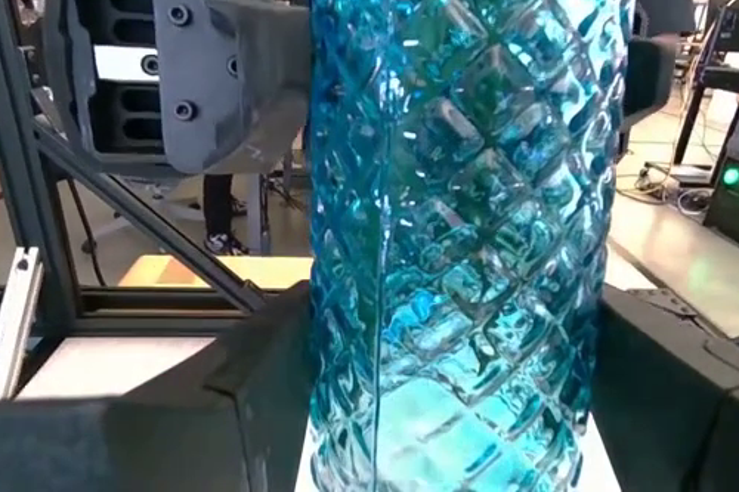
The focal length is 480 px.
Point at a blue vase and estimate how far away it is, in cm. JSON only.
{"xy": [469, 71], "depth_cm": 6.7}
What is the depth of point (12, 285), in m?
0.46
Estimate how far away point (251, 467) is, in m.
0.07
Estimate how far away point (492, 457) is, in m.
0.08
